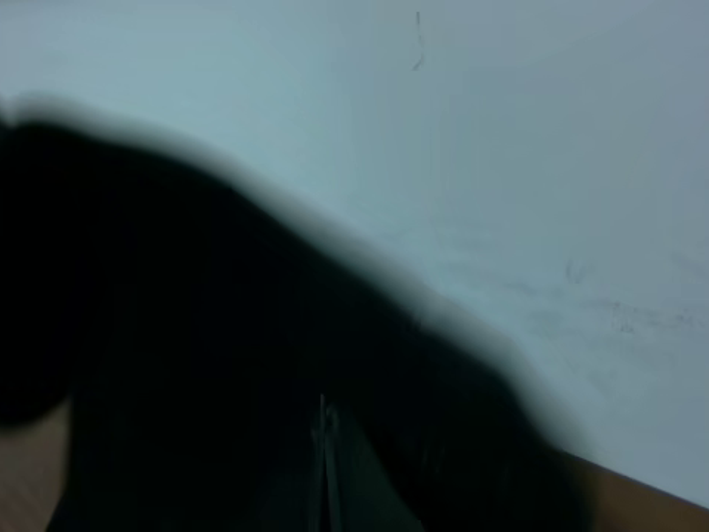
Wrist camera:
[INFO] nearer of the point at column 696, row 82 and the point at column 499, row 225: The point at column 696, row 82.
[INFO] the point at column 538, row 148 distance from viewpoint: 0.32 metres.
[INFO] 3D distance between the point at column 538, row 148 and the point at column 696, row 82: 0.09 metres.
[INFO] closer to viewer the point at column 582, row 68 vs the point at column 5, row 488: The point at column 582, row 68.
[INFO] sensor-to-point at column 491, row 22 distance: 0.30 metres.
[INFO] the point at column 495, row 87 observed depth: 0.32 metres.
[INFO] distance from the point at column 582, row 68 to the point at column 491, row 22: 0.06 metres.
